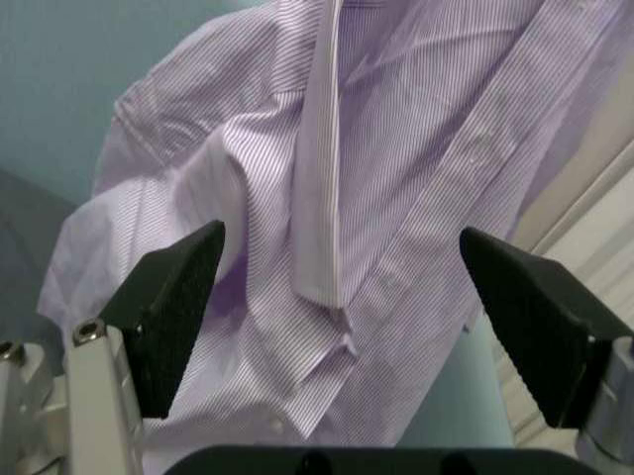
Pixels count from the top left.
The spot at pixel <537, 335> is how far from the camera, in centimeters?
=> 9.1 cm
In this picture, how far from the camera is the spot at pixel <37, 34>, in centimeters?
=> 41.4 cm
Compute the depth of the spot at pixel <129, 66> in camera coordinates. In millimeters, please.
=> 455 mm
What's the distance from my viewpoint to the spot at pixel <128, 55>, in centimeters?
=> 45.0 cm
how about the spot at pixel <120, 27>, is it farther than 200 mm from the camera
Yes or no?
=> yes
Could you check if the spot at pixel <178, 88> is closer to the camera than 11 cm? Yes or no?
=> no
